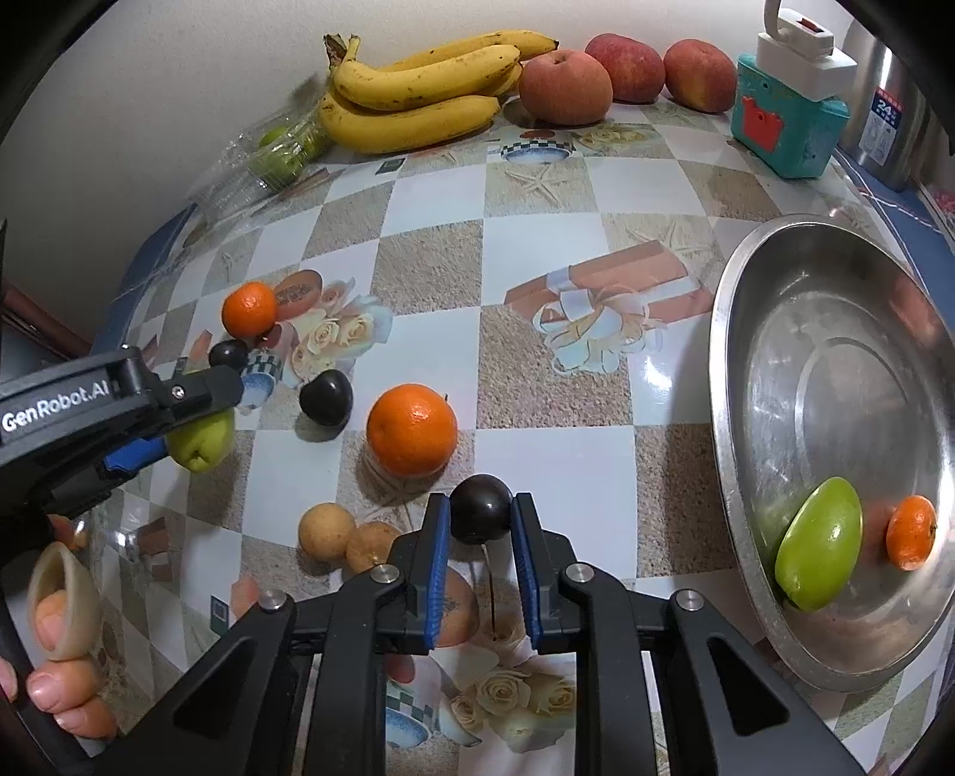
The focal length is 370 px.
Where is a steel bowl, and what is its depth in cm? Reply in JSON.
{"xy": [726, 359], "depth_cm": 10.9}
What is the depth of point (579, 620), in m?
0.066
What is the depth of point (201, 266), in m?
0.275
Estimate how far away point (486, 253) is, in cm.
18.4
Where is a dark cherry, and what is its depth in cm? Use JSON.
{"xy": [481, 517], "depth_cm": 12.0}
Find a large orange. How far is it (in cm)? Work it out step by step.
Pixel: (412, 430)
Edge pixels: (412, 383), (412, 479)
Apparent span = 479 − 383 = 96 px
Real span ≈ 3.6 cm
Distance from the camera = focal length × real span ÷ apparent span = 370 × 3.6 ÷ 96 = 13.9 cm
